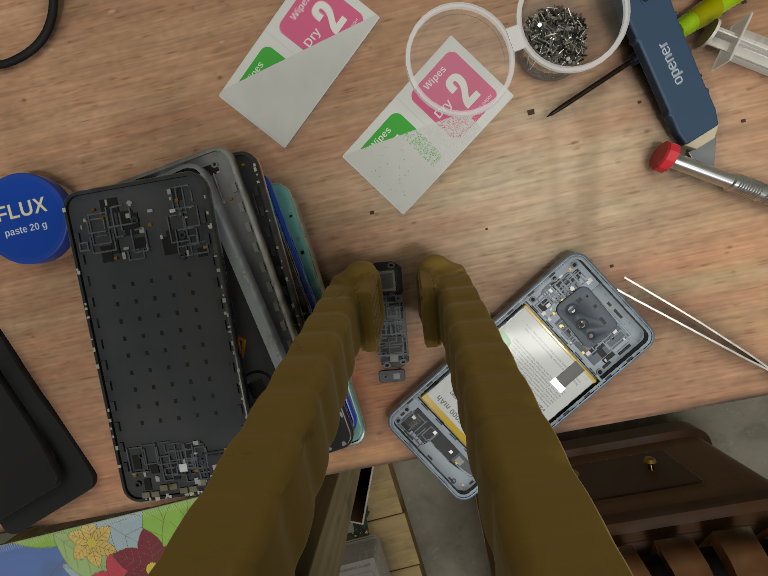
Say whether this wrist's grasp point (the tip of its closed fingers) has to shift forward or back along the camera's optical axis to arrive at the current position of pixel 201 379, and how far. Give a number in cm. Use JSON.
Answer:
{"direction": "back", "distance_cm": 2.1}

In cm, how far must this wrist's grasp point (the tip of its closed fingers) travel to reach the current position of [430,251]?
4.2

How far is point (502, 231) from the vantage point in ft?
0.837

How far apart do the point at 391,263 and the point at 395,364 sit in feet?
0.210

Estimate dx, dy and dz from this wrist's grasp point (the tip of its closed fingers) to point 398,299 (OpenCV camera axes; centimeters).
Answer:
(0.0, 0.3, 2.6)

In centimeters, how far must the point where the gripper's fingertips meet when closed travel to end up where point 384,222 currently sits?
5.2

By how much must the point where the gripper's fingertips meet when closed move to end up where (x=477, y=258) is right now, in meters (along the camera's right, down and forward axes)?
(0.049, -0.023, 0.024)

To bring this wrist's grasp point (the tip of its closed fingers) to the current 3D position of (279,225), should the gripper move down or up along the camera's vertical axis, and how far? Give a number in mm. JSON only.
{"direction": "up", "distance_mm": 40}

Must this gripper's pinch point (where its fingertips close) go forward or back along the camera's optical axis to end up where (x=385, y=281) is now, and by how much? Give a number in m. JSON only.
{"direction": "forward", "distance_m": 0.024}

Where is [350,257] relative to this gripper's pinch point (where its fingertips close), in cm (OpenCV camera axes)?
(-3.0, -2.4, 2.7)

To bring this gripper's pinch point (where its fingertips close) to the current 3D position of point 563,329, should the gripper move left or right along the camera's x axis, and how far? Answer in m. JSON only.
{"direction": "right", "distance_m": 0.101}

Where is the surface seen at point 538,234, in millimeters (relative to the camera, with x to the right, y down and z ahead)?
(95, -33, 254)

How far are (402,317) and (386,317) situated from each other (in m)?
0.010

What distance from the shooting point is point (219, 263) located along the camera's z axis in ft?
0.675

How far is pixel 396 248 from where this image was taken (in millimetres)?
259

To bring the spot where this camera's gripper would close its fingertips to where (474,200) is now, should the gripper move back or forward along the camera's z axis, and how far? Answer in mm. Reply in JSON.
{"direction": "forward", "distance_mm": 21}

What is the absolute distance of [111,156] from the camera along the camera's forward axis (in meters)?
0.263

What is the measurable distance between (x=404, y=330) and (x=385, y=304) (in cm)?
2.0

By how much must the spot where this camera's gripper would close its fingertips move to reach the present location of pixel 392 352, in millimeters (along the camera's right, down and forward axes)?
(-4, 36, 27)

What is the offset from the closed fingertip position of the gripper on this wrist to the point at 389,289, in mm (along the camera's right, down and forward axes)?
(-6, -4, 24)
